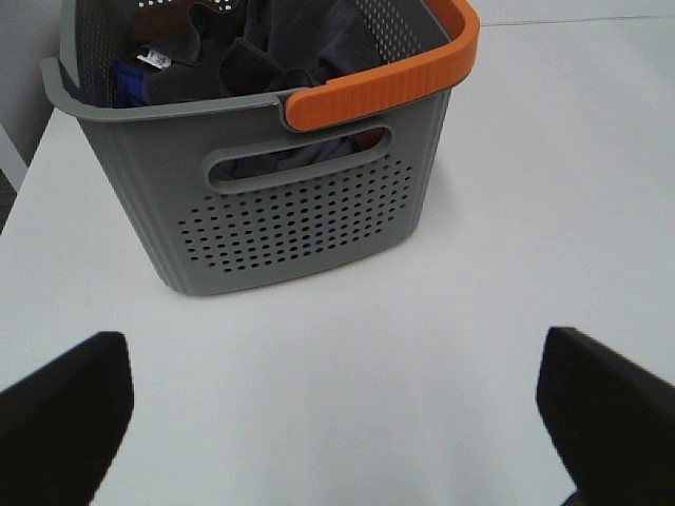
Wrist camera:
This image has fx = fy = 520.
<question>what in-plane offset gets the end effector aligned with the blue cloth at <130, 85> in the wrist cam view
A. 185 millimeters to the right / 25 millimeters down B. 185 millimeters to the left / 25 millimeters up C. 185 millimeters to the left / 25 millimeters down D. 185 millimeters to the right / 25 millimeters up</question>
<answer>B.</answer>
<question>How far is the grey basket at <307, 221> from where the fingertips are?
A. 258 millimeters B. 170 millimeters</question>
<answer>A.</answer>
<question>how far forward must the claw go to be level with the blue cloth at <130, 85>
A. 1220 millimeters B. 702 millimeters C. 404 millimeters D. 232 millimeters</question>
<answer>C.</answer>
